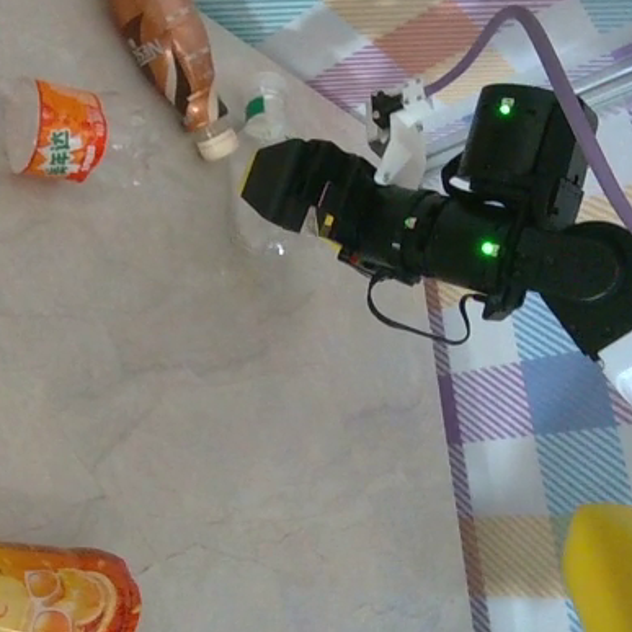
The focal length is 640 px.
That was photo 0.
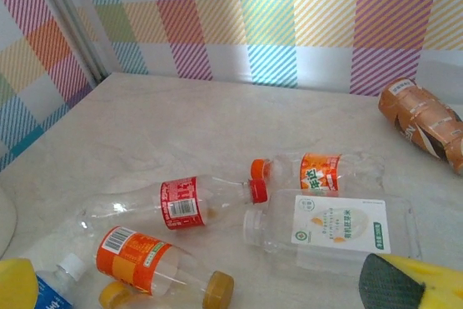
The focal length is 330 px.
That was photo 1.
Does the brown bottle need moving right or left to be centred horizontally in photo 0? right
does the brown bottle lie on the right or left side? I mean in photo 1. right
